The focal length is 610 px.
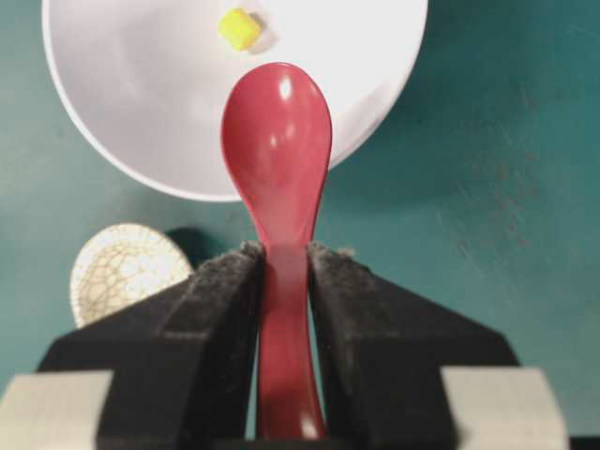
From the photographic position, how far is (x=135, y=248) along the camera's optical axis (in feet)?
0.907

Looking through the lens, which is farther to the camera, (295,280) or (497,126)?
(497,126)

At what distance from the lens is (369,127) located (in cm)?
22.0

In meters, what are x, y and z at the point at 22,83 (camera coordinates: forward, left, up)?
(0.309, 0.139, 0.076)

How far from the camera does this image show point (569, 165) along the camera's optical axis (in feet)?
0.854

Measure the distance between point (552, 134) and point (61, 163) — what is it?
233mm

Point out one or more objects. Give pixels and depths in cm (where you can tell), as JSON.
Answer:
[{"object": "block", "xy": [239, 28], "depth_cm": 25.6}, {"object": "bowl", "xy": [142, 104], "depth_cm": 25.7}, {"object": "spoon", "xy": [278, 141]}]

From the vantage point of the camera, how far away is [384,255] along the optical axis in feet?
0.911

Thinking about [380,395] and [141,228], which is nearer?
[380,395]

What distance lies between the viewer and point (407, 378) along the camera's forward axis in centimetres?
7.6

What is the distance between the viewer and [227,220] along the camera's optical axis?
292 mm

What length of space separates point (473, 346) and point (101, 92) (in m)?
0.208

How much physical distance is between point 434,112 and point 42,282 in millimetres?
211

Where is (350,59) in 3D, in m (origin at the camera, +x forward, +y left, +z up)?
(0.254, -0.023, 0.073)

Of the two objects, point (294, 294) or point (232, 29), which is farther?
point (232, 29)

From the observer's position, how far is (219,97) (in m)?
0.270

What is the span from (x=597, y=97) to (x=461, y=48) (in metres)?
0.060

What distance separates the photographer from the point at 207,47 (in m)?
0.272
